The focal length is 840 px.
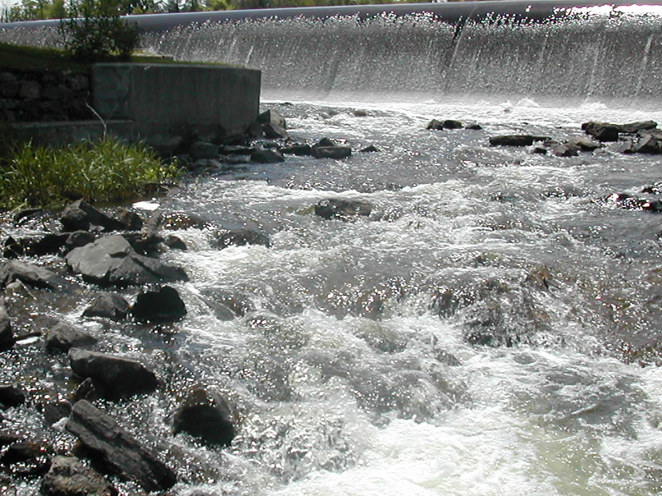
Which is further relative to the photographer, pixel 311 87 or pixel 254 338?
pixel 311 87

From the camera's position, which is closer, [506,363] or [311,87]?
[506,363]

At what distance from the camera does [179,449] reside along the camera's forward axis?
435 centimetres

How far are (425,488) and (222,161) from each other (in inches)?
378

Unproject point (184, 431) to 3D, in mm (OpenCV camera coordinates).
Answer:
(-793, 992, 4476)

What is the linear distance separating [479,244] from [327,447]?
4261 millimetres

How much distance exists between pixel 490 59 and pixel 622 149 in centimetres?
711

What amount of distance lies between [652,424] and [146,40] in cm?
2258

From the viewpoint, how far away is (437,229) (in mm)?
8959

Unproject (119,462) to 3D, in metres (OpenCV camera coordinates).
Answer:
(-1.02, 1.03, 3.96)

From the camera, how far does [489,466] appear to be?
439 centimetres

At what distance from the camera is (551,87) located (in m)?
20.0

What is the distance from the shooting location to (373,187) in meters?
11.3

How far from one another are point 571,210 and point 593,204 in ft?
1.51

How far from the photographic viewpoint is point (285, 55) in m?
23.6

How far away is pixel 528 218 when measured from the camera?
950cm

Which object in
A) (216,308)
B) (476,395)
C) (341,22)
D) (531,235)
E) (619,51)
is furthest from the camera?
(341,22)

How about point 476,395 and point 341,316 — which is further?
point 341,316

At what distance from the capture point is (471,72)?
68.9ft

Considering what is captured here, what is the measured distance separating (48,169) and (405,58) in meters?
13.8

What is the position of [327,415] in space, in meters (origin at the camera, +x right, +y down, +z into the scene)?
(-0.02, 0.97, 4.81)

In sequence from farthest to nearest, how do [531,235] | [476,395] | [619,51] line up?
1. [619,51]
2. [531,235]
3. [476,395]

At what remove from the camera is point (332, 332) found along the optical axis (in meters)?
6.09
